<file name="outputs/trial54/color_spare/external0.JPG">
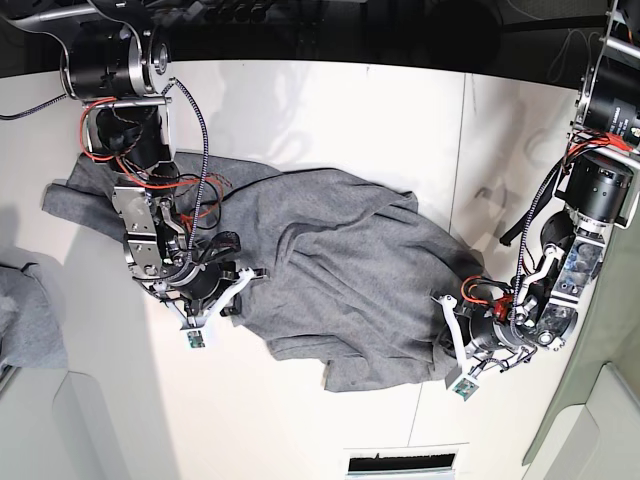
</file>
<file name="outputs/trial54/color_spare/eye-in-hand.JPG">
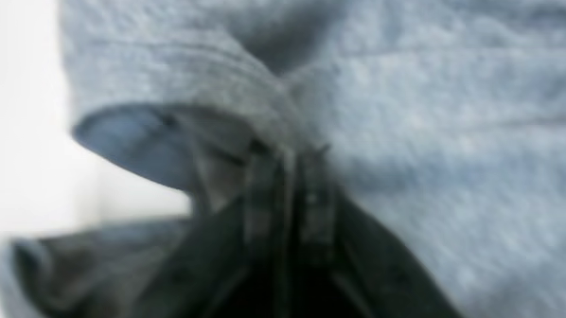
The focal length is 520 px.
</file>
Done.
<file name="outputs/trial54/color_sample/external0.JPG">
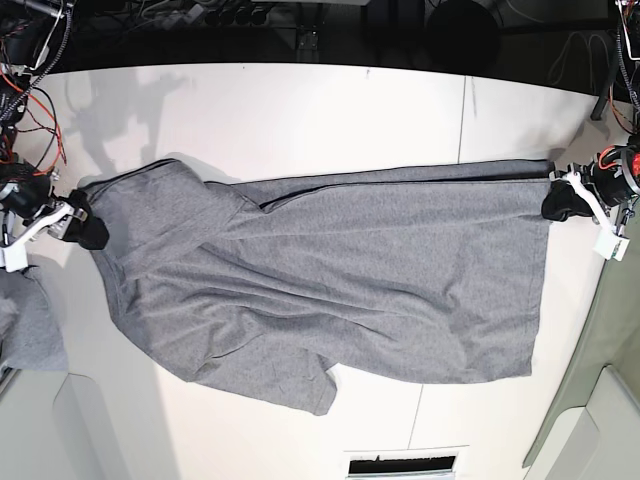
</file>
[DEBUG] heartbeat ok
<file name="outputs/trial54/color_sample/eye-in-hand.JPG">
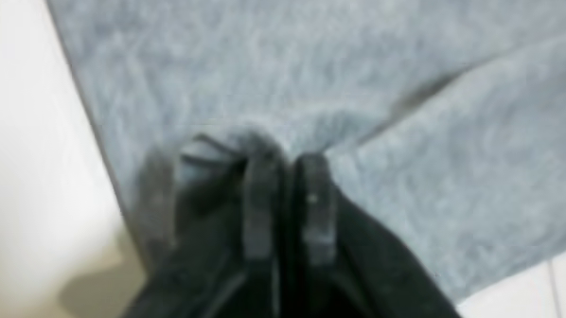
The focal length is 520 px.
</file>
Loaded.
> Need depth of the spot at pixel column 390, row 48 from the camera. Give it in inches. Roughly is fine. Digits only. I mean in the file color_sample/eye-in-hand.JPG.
7
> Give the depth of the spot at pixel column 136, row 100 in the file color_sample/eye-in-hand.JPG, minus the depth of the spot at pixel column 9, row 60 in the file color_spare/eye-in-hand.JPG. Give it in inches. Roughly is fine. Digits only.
-2
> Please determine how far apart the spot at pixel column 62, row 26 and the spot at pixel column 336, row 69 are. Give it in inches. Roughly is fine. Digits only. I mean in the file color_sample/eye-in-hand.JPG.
4
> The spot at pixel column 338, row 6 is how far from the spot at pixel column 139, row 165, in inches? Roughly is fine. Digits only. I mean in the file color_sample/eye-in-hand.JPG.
3
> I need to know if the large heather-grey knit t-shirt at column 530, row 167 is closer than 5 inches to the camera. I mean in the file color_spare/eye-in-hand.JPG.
no
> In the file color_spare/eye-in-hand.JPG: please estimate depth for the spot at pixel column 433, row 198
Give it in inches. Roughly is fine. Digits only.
7
